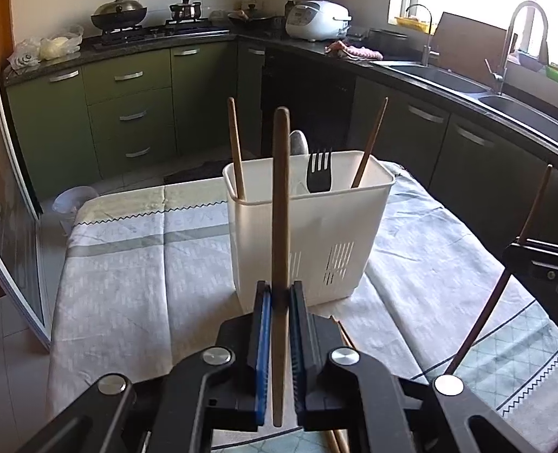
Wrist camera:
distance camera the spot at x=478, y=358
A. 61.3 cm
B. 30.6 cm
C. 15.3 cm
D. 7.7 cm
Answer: B
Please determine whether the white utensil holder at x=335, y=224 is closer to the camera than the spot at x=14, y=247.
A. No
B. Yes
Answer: B
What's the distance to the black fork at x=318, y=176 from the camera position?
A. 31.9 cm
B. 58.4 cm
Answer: A
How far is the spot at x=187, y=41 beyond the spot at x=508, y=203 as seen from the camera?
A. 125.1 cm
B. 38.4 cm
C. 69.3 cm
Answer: C
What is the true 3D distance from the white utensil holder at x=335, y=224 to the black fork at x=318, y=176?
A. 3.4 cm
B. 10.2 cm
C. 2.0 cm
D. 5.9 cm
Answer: D
